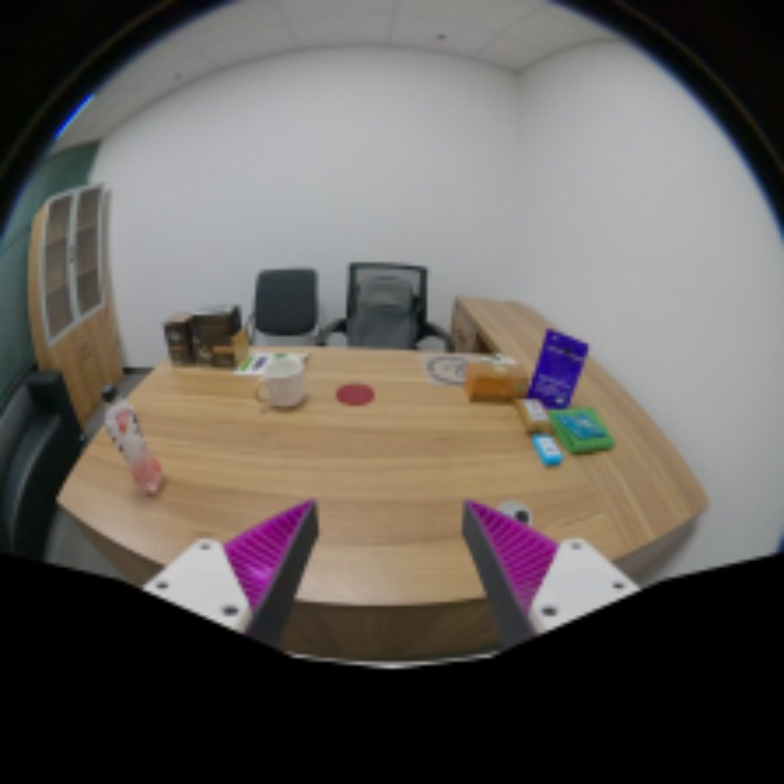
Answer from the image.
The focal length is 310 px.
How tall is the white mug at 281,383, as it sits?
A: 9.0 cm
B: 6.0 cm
A
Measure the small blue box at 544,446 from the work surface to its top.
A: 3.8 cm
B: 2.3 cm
B
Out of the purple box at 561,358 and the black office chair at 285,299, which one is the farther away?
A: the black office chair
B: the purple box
A
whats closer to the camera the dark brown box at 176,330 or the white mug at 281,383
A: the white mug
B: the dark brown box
A
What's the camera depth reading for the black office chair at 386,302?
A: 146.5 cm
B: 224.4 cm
A
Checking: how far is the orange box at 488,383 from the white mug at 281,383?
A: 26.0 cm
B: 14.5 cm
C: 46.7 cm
C
